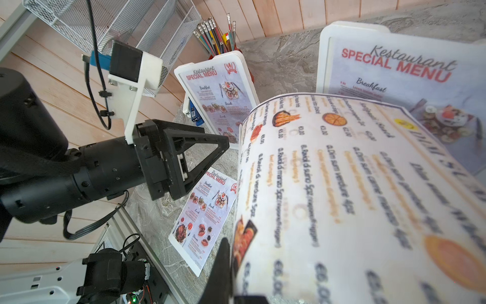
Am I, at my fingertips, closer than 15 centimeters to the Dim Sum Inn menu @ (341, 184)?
Yes.

